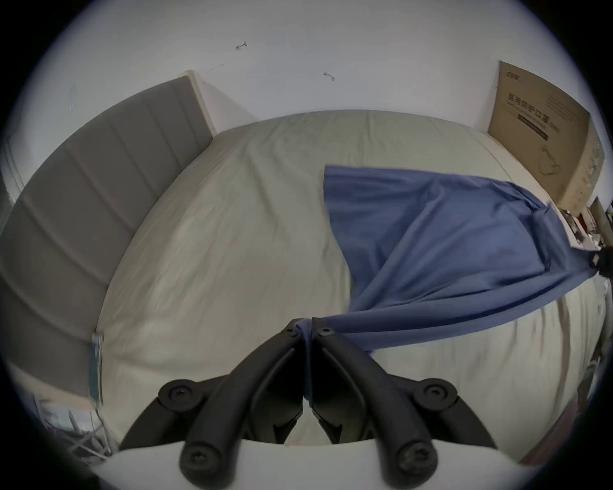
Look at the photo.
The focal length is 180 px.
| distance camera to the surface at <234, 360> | 16.7 centimetres. |
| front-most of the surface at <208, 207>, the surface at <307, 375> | The surface at <307, 375>. |
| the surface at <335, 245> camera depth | 23.8 centimetres. |
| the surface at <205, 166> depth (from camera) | 47.7 centimetres. |
